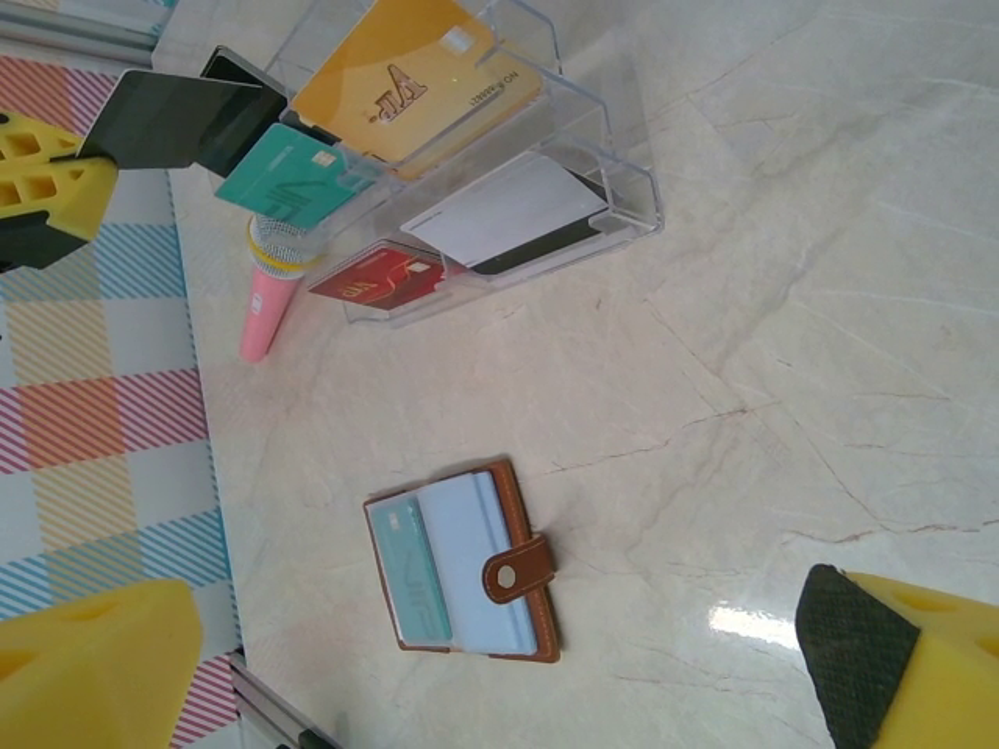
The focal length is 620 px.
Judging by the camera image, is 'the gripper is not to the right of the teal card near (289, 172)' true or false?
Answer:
False
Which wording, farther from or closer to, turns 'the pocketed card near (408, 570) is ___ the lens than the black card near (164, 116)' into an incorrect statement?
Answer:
Closer to
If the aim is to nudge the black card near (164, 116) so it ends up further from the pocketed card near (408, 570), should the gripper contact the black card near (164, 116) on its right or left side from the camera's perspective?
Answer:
Right
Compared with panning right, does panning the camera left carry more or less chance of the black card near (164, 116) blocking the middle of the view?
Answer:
More
